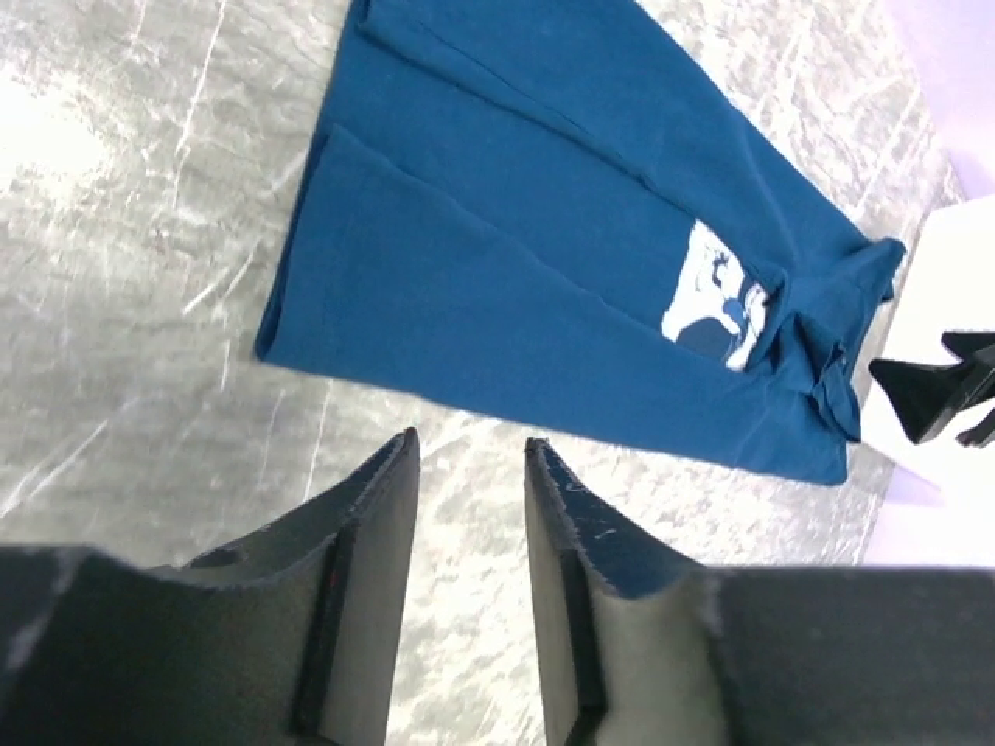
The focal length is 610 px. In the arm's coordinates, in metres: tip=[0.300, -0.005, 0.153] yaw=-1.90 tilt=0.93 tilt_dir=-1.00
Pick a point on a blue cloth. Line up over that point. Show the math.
Blue cloth: at (548, 233)
Spot straight below the gripper: (274, 367)
Offset right in the image ≈ 0.155 m
Offset up in the image ≈ 0.058 m
Image right, in the arm's axes = (cos(yaw), sin(yaw)) = (cos(-1.90), sin(-1.90)) = (-0.323, -0.946)
Image up, in the arm's axes = (-sin(yaw), cos(yaw)) = (0.946, -0.323)
Move = offset right · image right + offset up · image up = 0.155 · (-0.323, -0.946) + 0.058 · (0.946, -0.323) = (0.005, -0.165) m
Target = tip + move = (0.300, -0.005) + (0.005, -0.165) = (0.305, -0.170) m
Distance to move = √(0.005² + (-0.165)²) = 0.165 m
Lined up before the move (within 0.02 m)? 0.165 ≥ 0.02, so no
